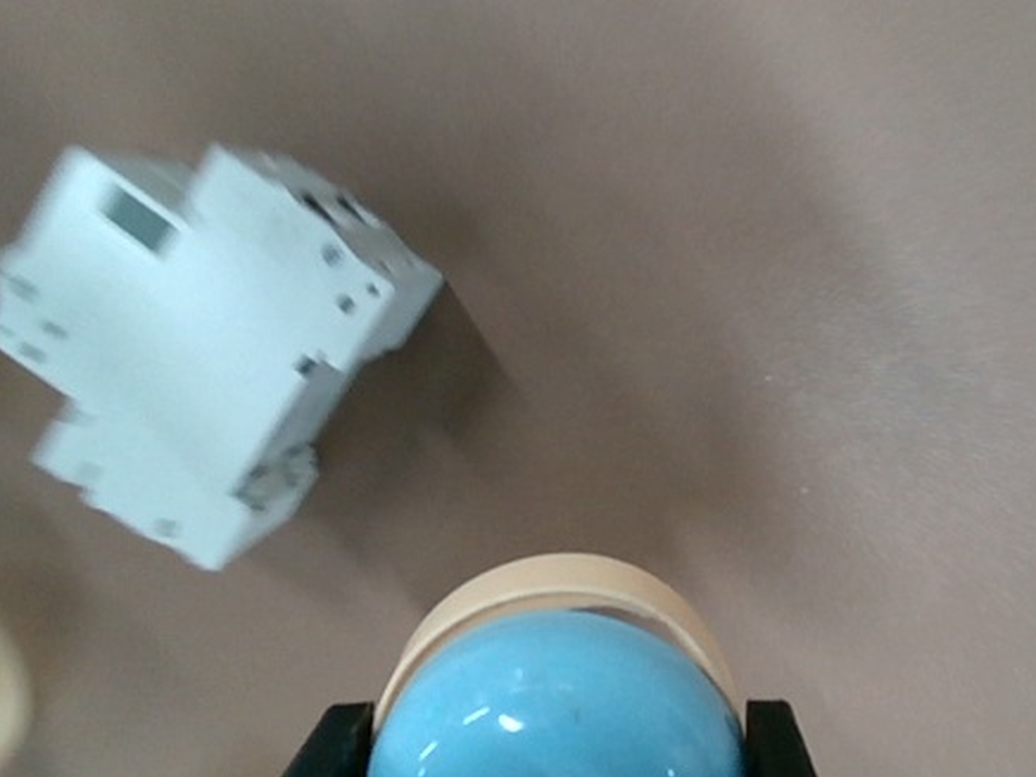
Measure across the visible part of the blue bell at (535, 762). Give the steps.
Physical size ≈ 5.4 cm
Opposite edges: (369, 762), (744, 762)
Apparent size = 744 - 369 = 375 px
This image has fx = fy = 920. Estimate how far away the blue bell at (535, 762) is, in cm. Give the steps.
Distance = focal length × physical size / apparent size = 920 × 5.4 / 375 = 13.2 cm
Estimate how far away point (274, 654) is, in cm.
22.8
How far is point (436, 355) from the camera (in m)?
0.21
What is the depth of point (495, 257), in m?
0.20
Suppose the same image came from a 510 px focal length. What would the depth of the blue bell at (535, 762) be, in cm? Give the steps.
Distance = focal length × physical size / apparent size = 510 × 5.4 / 375 = 7.3 cm
